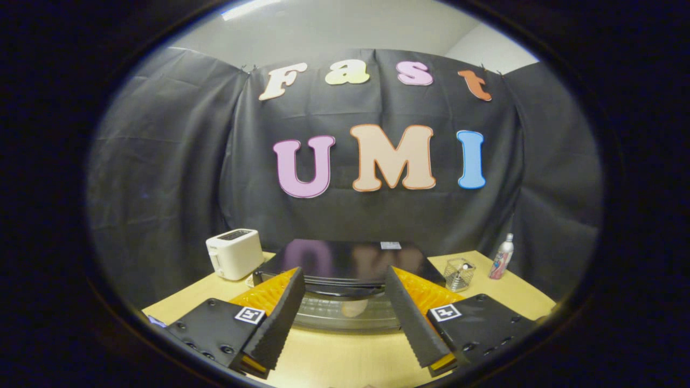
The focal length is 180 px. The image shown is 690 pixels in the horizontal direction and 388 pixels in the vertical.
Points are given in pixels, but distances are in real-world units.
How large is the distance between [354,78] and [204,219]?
1.120m

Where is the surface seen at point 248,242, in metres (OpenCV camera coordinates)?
(-0.377, 0.176, 0.564)

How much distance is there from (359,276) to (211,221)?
88.3 cm

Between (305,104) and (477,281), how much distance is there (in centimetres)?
113.2

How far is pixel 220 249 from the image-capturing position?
43.4 cm

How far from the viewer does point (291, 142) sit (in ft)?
2.473

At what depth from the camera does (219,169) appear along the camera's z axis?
2.498 feet

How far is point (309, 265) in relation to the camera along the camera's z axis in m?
0.312

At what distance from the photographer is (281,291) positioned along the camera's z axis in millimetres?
97

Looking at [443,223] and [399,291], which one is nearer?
[399,291]

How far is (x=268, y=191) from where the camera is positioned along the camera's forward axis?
0.796 metres

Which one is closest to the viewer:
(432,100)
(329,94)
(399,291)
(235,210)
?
(399,291)

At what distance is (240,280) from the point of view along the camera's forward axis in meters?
0.473

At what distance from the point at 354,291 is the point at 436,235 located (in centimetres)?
61.1

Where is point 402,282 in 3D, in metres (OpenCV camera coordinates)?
(0.038, 0.068, 0.112)

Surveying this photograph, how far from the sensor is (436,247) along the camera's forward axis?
71.7 centimetres

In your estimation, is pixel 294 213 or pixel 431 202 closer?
pixel 431 202

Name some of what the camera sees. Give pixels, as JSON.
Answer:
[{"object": "table", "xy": [345, 361]}]
